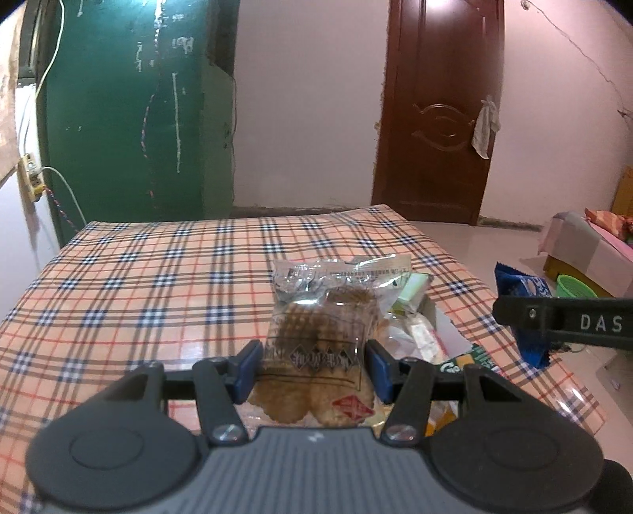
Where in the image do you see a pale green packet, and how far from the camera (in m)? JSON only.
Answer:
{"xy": [412, 293], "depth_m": 0.359}

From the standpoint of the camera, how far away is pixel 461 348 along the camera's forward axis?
301 mm

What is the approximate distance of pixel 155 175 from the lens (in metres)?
0.74

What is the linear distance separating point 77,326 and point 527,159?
2765 mm

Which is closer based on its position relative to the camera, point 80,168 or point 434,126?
point 80,168

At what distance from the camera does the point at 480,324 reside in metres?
0.40

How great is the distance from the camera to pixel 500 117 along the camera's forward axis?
1.61 m

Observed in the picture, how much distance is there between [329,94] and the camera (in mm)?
1416

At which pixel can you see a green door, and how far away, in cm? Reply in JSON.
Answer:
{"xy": [131, 119], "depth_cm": 63.7}

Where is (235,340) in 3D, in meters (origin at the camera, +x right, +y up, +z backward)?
(-0.098, -0.078, -0.347)

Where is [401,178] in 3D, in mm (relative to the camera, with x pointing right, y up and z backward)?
(550, 631, -1766)

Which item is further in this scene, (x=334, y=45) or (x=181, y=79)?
(x=334, y=45)

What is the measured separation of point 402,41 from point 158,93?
1454 millimetres

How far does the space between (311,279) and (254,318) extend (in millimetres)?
258

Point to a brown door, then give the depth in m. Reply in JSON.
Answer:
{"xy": [439, 115], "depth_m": 1.568}

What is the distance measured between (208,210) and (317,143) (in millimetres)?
914

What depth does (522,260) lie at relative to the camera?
164.1 cm

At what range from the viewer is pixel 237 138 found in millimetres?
1442

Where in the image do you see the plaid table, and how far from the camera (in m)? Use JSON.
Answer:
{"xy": [158, 285], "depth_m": 0.430}

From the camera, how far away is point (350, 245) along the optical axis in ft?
1.95

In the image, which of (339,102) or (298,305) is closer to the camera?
(298,305)
